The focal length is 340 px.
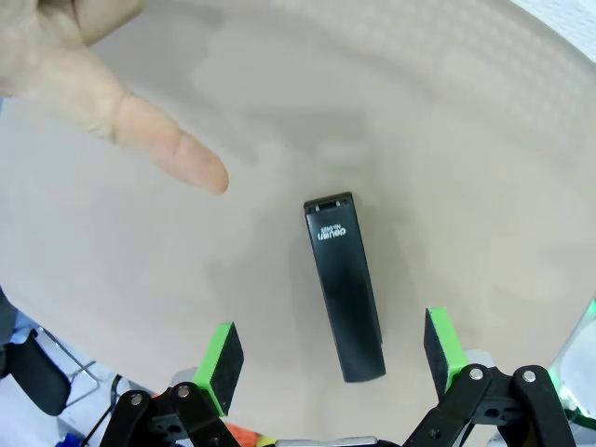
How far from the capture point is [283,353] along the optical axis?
262 mm

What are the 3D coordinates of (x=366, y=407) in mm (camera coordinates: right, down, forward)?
(61, 161, 271)

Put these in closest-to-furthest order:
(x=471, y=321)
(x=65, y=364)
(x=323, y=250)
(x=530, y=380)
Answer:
(x=530, y=380) < (x=323, y=250) < (x=471, y=321) < (x=65, y=364)

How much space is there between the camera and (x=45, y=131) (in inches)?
9.03

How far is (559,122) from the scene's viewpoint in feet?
0.628

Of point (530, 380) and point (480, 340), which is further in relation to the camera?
point (480, 340)

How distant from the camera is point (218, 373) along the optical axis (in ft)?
0.367

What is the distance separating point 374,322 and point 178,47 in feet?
0.739

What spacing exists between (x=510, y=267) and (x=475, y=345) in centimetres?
7.2

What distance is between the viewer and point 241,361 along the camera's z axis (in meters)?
0.139

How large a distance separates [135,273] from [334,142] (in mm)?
188

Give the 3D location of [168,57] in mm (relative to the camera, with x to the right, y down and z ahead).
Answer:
(-93, -122, 207)

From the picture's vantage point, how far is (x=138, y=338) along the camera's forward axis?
275 millimetres

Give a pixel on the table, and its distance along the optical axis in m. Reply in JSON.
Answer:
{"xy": [447, 168], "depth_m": 0.212}

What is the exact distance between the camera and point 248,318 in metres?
0.256

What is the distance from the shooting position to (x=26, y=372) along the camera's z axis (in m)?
1.057

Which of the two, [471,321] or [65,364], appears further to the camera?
[65,364]

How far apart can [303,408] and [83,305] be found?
0.229 metres

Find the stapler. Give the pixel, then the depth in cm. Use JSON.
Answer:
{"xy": [345, 284], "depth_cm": 19.2}
